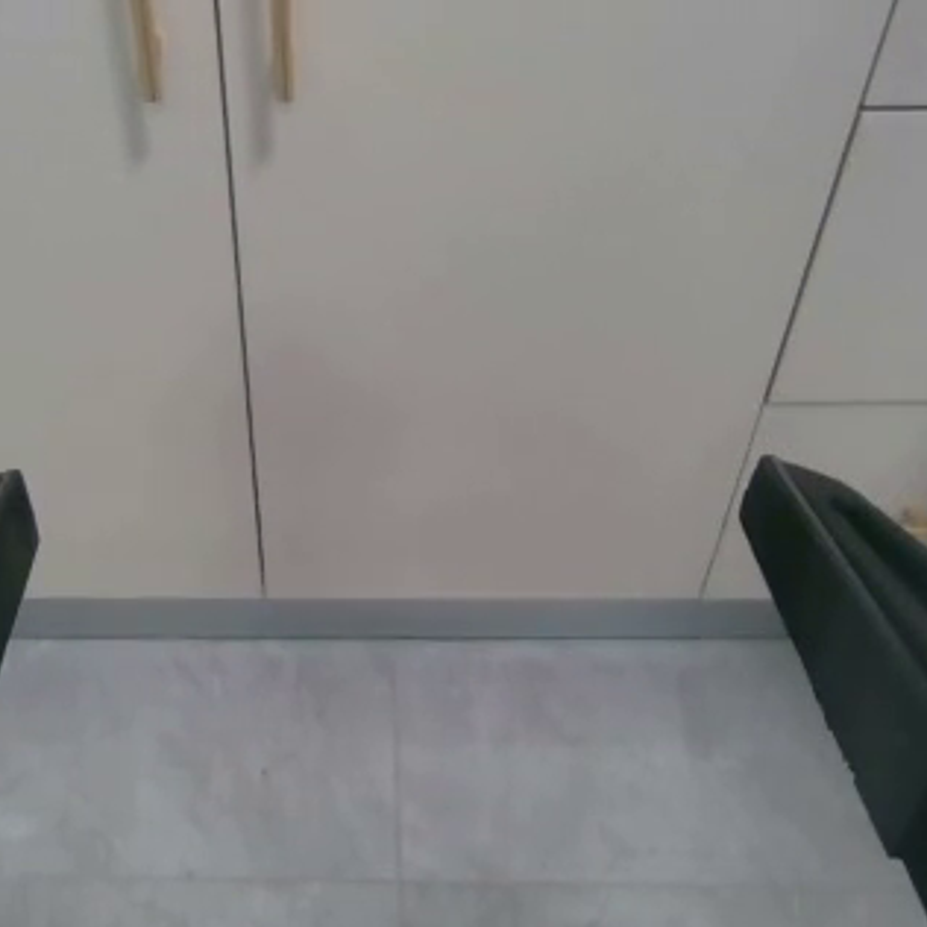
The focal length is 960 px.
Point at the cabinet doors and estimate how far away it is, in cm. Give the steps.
Location: (529, 294)
Edges: (244, 297), (793, 297)
Span in the image = 793 - 244 = 549 px
Physical span ≈ 40.5 cm
Distance from the camera = focal length * physical span / span in the image = 960 * 40.5 / 549 = 70.8 cm
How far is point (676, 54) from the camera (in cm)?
59.0
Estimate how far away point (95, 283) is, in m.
0.695
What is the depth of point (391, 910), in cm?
79.4
